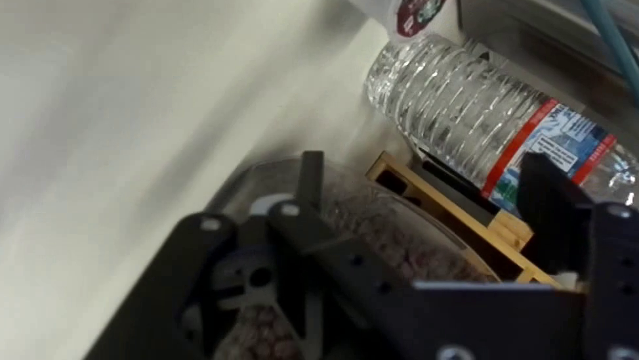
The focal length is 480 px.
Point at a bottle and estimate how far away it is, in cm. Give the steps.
Position in the image: (470, 114)
Edge pixels: (489, 199), (551, 97)
Size in pixels = √((551 - 489)² + (199 - 97)²) = 119 px
Actual size ≈ 6.9 cm
Distance from the camera = focal length × actual size / size in pixels = 480 × 6.9 / 119 = 27.8 cm
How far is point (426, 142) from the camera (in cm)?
30.5
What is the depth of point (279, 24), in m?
0.220
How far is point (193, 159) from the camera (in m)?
0.232
